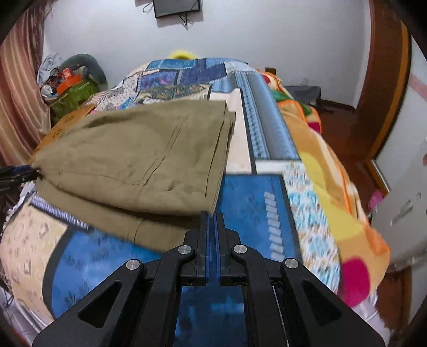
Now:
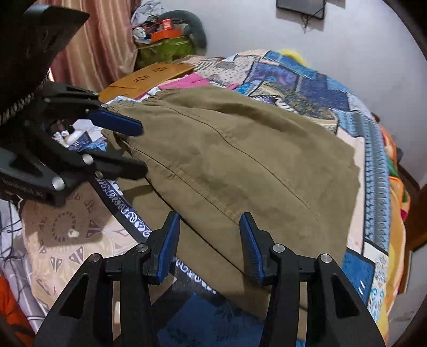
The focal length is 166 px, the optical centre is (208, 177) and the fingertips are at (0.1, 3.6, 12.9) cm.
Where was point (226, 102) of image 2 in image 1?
[92, 120]
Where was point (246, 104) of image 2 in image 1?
[106, 115]
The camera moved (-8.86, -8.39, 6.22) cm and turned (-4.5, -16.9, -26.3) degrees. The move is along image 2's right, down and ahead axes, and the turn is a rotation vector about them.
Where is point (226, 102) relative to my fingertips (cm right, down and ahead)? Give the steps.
Same point in image 1: (92, 120)
Lens distortion: too large to triangulate
Depth ~ 18.1 cm
Right of the camera ~ 2.1 cm
Down from the camera ~ -8.8 cm
Offset = (right, down, depth) - fingertips = (2.1, -8.8, 18.1) - (0.1, 3.6, 12.9) = (2.0, -12.4, 5.2) cm
Between the fingers? no
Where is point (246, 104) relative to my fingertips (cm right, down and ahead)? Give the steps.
Same point in image 1: (106, 115)
Lens distortion: too large to triangulate
Depth ~ 18.0 cm
Right of the camera ~ 4.5 cm
Down from the camera ~ -8.7 cm
Offset = (right, down, depth) - fingertips = (4.5, -8.7, 18.0) - (0.1, 3.6, 12.9) = (4.4, -12.3, 5.1) cm
Between the fingers? no
